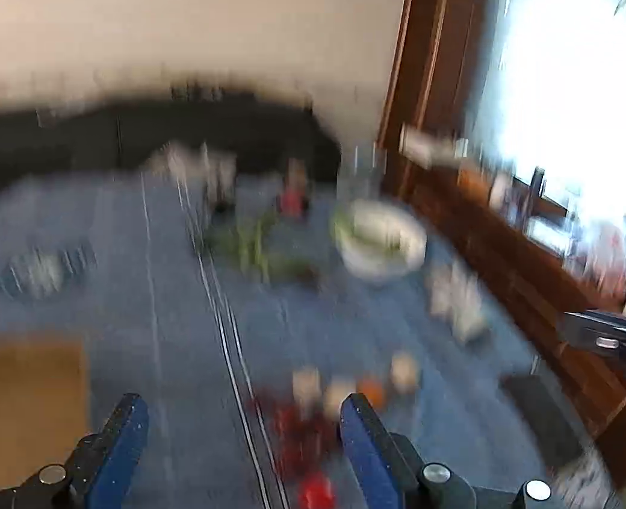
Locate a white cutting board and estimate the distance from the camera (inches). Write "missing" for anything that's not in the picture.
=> missing
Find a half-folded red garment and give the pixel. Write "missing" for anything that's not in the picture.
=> missing
